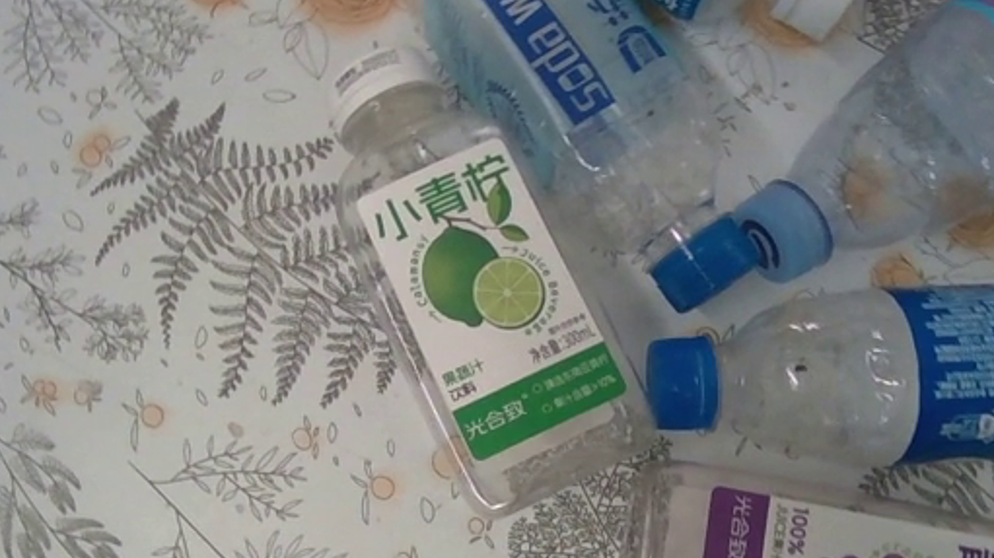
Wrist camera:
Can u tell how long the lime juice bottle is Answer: 155 mm
